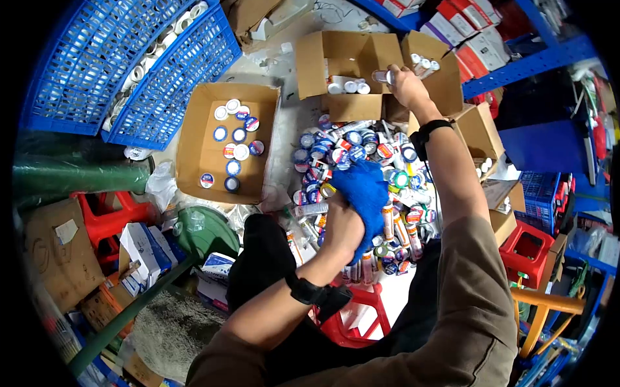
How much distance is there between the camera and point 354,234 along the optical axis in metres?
0.273

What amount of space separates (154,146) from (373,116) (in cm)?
103.6

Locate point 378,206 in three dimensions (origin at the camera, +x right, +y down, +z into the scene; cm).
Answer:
(10.1, 1.9, 28.6)

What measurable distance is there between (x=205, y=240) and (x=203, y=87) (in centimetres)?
68.5

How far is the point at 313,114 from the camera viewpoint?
2.822 feet

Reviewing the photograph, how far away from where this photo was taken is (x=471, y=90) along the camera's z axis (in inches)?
27.43

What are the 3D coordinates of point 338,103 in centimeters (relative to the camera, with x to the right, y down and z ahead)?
(9.5, -30.6, 63.2)

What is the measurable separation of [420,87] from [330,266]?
41.7 cm

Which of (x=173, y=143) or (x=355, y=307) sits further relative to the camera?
(x=355, y=307)

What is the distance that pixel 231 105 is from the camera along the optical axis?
2.633 ft

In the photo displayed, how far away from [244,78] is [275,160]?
0.455 meters

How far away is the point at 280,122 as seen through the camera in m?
0.865

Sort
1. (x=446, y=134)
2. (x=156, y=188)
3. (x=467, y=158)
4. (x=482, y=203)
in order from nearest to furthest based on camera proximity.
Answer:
(x=482, y=203) → (x=467, y=158) → (x=446, y=134) → (x=156, y=188)

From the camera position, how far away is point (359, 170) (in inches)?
11.23

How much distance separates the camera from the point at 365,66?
79.2 centimetres

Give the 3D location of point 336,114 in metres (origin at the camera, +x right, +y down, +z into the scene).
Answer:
(0.093, -0.281, 0.671)

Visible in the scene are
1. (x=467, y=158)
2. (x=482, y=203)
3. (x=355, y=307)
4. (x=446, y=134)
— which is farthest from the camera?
(x=355, y=307)

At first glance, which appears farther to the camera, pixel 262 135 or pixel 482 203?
pixel 262 135

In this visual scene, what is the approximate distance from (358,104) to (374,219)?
50.9 cm

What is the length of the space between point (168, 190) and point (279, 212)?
1.843 ft

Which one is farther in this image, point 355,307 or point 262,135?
point 355,307

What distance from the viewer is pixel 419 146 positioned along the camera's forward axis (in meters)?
0.380

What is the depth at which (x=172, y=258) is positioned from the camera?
0.731 meters
